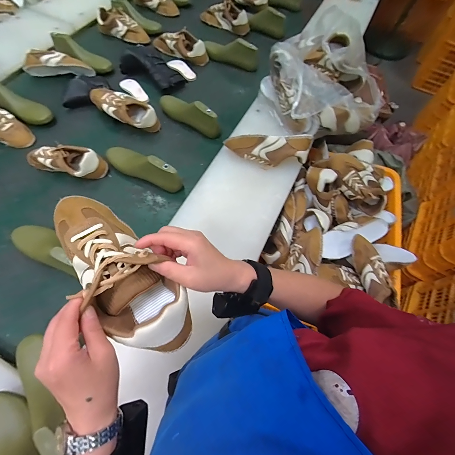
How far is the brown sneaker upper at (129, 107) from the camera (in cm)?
81.7
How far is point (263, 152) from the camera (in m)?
0.67
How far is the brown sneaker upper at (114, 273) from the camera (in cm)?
30.7
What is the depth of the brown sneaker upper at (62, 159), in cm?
72.5
